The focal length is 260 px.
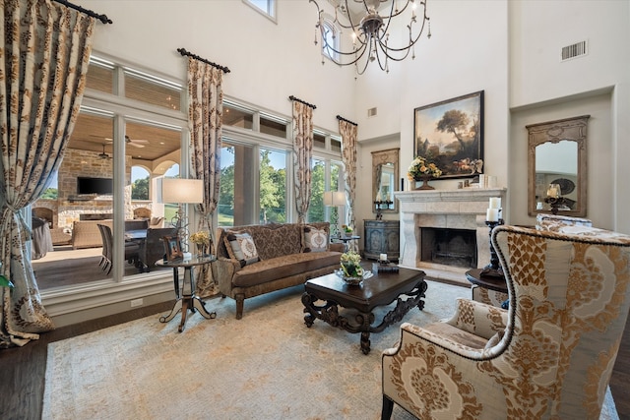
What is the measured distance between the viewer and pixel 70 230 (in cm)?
466

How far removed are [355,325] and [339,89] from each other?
577cm

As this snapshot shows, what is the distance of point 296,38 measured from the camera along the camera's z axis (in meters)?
5.52

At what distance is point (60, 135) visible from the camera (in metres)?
2.79

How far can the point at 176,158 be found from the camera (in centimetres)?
399

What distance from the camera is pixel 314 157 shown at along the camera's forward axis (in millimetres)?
6332

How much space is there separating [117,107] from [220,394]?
3.52 metres

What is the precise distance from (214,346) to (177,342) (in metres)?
0.38

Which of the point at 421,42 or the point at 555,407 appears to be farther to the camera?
the point at 421,42

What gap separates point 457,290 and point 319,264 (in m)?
2.25

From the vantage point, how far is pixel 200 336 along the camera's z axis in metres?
2.63

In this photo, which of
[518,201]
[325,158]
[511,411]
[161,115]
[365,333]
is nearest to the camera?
[511,411]

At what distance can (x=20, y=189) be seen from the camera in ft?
8.54

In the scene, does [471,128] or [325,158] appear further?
[325,158]

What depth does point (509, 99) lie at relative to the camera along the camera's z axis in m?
4.77

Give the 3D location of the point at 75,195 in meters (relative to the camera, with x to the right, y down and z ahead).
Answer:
(-4.12, -0.25, 4.47)

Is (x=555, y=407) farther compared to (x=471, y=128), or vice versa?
(x=471, y=128)

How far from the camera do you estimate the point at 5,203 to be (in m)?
2.58

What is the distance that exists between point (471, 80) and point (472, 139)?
3.86 feet

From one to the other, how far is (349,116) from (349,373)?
621 cm

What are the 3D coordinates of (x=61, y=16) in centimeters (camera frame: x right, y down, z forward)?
(-274, -209, 281)

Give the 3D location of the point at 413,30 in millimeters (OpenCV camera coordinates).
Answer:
(2225, -4052, 5859)

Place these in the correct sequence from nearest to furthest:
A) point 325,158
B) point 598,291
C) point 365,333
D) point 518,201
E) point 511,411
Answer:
point 598,291
point 511,411
point 365,333
point 518,201
point 325,158
